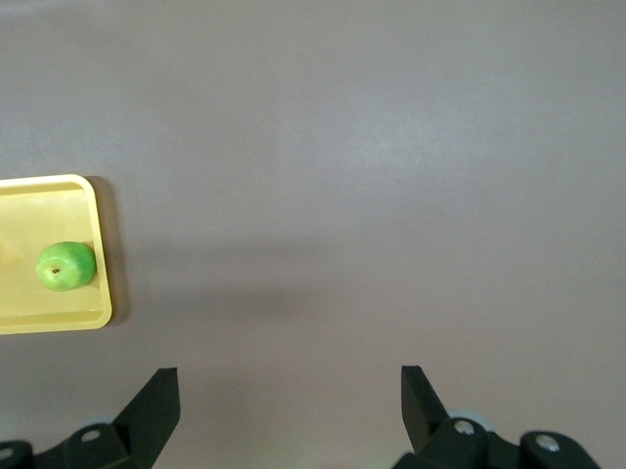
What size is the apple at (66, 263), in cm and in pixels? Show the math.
Actual size ~ 7.9 cm
Opposite edges: (66, 241), (66, 290)
Apparent size = 290 - 241 = 49 px
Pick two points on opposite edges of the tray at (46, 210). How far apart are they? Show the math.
Actual size ~ 26.5 cm
Opposite edges: (47, 176), (56, 330)
Apparent size = sqrt((56 - 47)**2 + (330 - 176)**2) = 154 px
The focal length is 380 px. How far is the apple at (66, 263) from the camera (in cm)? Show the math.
Depth = focal length * actual size / apparent size = 380 * 7.9 / 49 = 61.3 cm
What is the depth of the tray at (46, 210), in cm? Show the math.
Depth = focal length * actual size / apparent size = 380 * 26.5 / 154 = 65.4 cm
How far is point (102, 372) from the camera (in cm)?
69.1
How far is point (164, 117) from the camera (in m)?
0.621
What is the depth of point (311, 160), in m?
0.616
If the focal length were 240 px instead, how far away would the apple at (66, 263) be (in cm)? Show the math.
Depth = focal length * actual size / apparent size = 240 * 7.9 / 49 = 38.7 cm
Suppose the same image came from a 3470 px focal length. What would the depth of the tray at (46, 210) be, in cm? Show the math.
Depth = focal length * actual size / apparent size = 3470 * 26.5 / 154 = 597.1 cm
